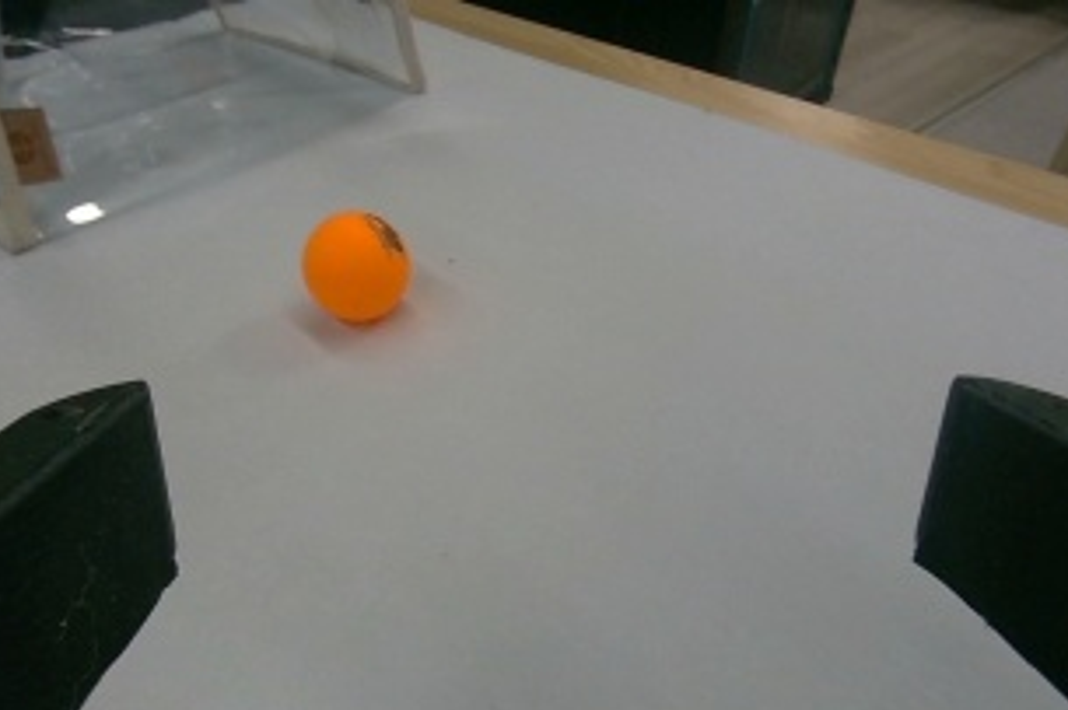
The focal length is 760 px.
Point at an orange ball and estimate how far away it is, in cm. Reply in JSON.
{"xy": [358, 260], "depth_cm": 27.1}
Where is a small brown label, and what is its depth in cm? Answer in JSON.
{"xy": [29, 134], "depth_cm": 32.6}
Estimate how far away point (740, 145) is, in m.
0.400
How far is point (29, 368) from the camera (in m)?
0.281
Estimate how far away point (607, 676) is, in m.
0.188
